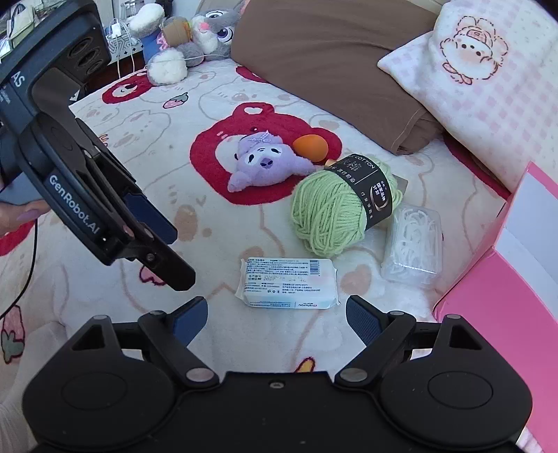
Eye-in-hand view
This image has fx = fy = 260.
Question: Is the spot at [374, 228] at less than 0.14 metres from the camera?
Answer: Nope

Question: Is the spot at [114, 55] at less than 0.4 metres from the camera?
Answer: Nope

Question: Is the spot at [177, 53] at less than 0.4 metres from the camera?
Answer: Nope

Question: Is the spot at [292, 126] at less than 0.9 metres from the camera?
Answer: Yep

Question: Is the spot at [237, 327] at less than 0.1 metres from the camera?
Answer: Nope

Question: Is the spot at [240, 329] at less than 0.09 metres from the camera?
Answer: Nope

